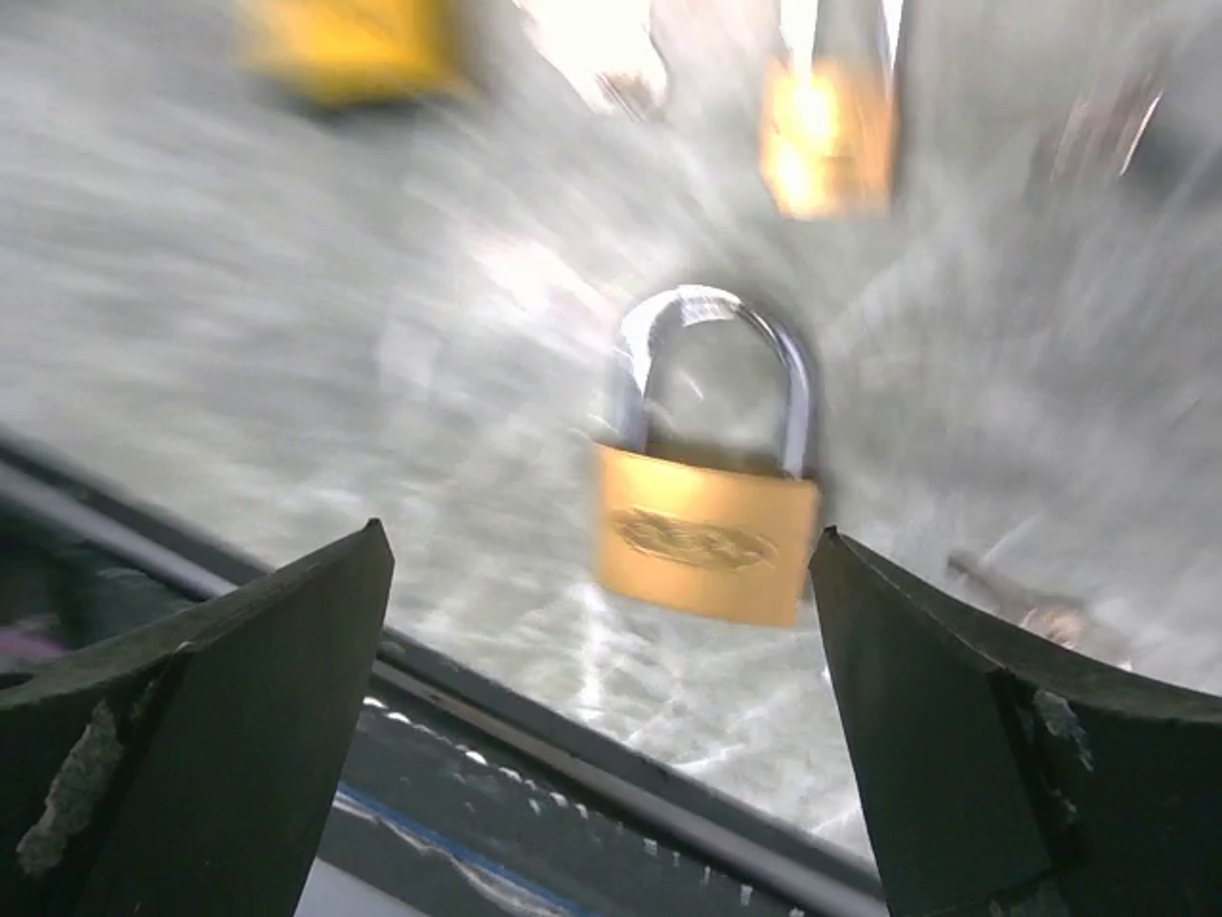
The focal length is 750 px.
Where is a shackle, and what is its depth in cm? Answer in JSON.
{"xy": [655, 319], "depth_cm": 22.3}
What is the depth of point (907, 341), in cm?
20.4
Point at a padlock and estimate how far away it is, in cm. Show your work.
Pixel: (711, 543)
Edge pixels: (690, 612), (730, 295)
Apparent span = √((730 - 690)² + (612 - 295)²) = 320 px
Physical span ≈ 9.7 cm
Depth = focal length × physical span / apparent span = 750 × 9.7 / 320 = 22.7 cm
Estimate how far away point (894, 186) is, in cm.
19.1
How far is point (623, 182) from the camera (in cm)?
21.2
